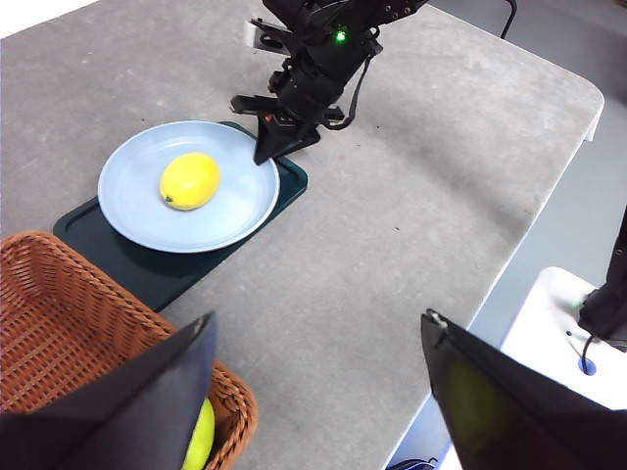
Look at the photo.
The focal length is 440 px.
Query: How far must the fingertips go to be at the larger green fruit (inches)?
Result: 3.0
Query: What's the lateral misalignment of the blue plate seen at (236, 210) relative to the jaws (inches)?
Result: left: 3.9
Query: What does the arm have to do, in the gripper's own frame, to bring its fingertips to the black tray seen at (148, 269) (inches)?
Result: left: 7.1; down: 5.0; forward: 12.3
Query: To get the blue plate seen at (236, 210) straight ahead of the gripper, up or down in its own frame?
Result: down
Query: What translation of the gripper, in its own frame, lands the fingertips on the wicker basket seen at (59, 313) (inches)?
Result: left: 9.9; down: 5.9; forward: 10.3
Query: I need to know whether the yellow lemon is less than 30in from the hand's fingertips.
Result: yep
